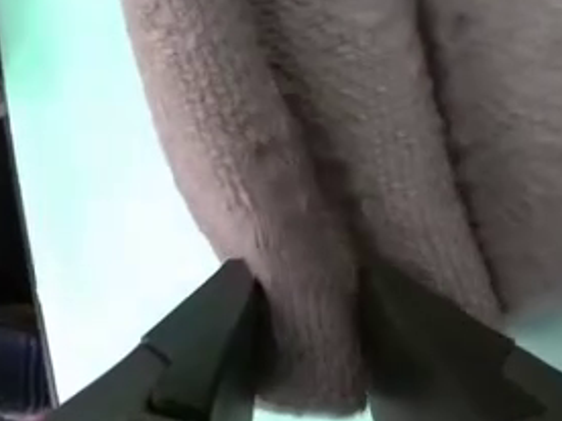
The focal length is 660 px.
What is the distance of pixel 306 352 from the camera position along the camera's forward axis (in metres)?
0.10

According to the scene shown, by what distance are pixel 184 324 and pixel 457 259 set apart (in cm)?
5.0

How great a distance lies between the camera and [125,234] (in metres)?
0.22

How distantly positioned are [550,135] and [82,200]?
7.20 inches

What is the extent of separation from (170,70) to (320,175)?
30 mm

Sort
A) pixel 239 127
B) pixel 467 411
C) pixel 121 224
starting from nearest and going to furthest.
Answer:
1. pixel 467 411
2. pixel 239 127
3. pixel 121 224

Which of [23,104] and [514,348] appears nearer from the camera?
[514,348]

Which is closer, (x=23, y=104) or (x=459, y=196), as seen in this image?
(x=459, y=196)

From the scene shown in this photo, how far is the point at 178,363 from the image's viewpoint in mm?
69

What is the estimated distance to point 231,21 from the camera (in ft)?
0.33

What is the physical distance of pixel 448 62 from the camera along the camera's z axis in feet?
0.37

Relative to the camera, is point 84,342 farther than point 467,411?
Yes

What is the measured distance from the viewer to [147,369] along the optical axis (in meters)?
0.07

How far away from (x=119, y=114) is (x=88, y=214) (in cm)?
4.6

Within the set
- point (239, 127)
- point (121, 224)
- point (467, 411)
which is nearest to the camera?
point (467, 411)

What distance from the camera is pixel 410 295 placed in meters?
0.09

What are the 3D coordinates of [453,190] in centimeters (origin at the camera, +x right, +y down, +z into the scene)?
(2.8, -0.4, 11.1)

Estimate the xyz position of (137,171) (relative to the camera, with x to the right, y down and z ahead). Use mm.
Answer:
(-47, -13, 211)

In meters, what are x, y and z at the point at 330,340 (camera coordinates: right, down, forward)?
(0.007, 0.020, 0.101)

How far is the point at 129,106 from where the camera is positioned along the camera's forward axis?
0.21 m

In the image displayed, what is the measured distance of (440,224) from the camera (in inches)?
4.27

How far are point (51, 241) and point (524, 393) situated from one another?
0.778 feet

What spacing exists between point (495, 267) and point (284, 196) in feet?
0.14
